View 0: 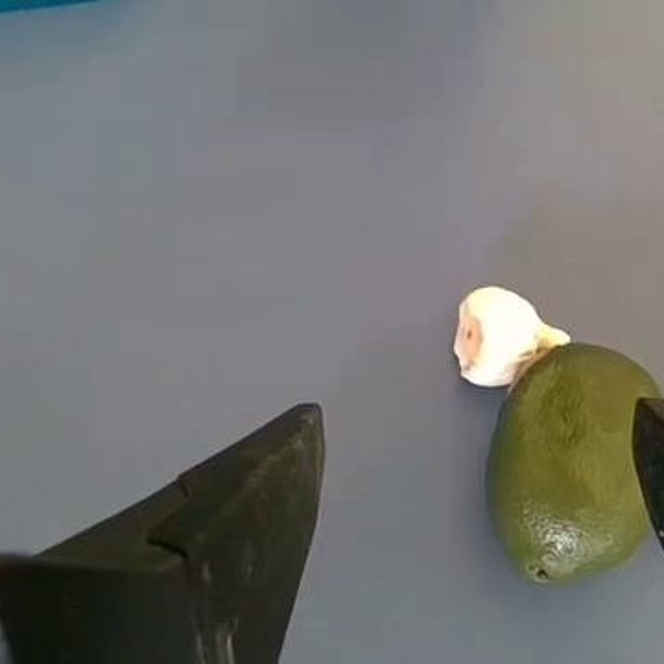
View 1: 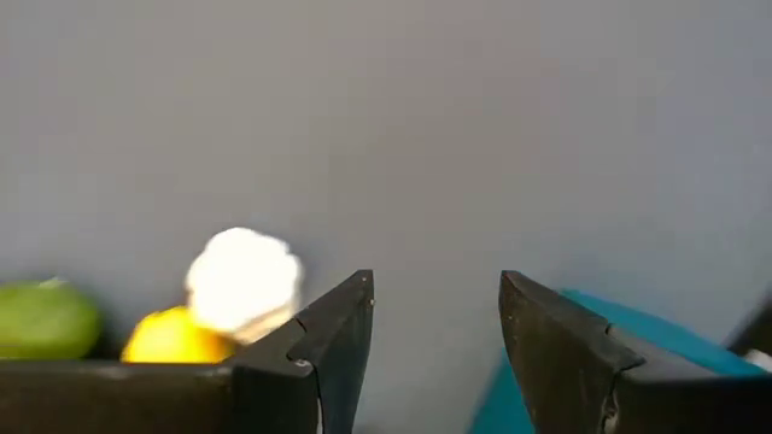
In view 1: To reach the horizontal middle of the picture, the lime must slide right.
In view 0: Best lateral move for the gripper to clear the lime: left.
